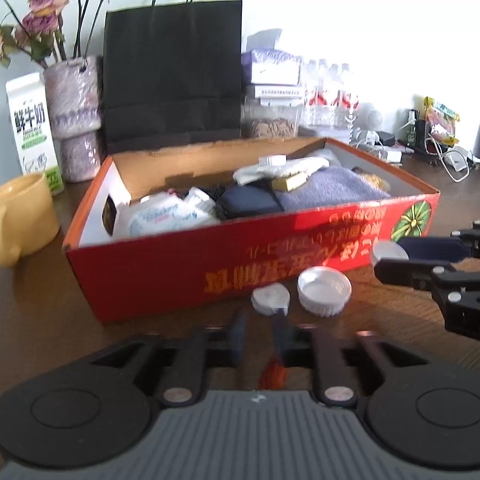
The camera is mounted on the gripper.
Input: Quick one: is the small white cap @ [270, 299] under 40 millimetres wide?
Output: yes
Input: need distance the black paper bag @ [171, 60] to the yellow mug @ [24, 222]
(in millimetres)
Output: 356 millimetres
